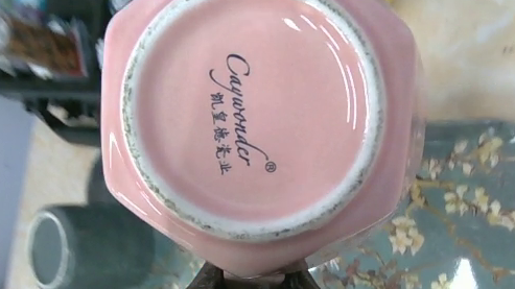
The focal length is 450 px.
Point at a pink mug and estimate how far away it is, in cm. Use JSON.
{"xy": [262, 78], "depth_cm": 7.7}
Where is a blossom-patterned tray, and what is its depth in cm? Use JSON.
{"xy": [450, 282], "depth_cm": 29.0}
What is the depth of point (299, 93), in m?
0.076
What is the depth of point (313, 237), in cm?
8.0
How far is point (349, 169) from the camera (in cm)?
7.5
